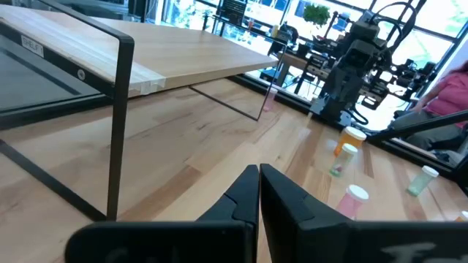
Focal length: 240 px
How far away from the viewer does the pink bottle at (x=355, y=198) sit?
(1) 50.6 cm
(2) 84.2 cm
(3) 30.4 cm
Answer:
(3)
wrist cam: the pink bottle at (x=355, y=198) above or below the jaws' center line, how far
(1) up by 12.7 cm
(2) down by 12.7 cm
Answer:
(2)
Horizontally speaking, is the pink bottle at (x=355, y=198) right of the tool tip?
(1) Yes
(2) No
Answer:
(1)
